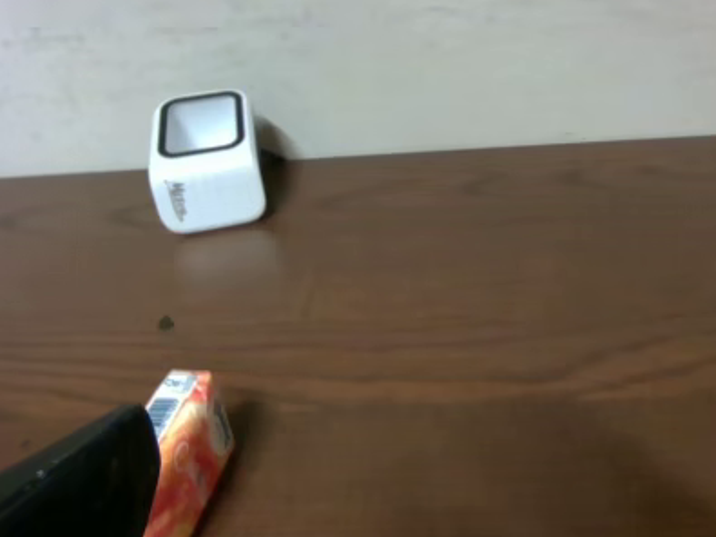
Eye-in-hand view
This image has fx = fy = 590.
| axial distance tip to the orange box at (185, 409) | 129 millimeters. |
| fingertip-to-orange box lateral offset | 114 millimeters to the left. |
